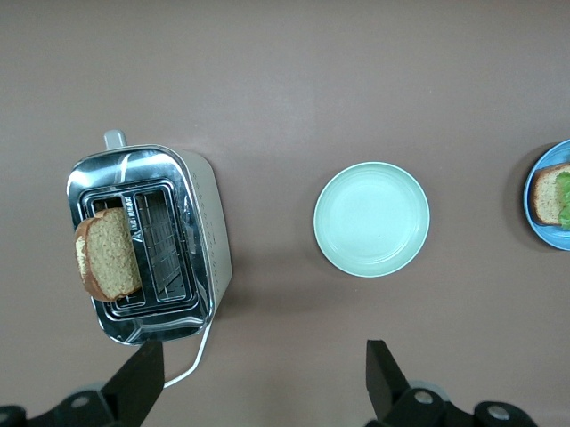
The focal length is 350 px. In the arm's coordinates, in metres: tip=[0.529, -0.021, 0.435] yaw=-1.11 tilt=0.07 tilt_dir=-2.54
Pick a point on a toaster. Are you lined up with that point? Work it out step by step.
Toaster: pixel (165, 189)
Going straight down, the gripper lands at: (279, 212)
Gap right in the picture ≈ -0.133 m
Gap up in the picture ≈ 0.059 m
Picture right, in the arm's axes = (cos(yaw), sin(yaw)) = (cos(-1.11), sin(-1.11)) = (0.445, -0.896)
Picture up, in the arm's axes = (-sin(yaw), cos(yaw)) = (0.896, 0.445)
Move = gap right * picture right + gap up * picture up = -0.133 * (0.445, -0.896) + 0.059 * (0.896, 0.445) = (-0.006, 0.145) m
Target = tip + move = (0.529, -0.021) + (-0.006, 0.145) = (0.523, 0.124) m
Distance to move = sqrt((-0.006)^2 + 0.145^2) = 0.145 m
Lined up (within 0.02 m)? 0.145 >= 0.02, so no
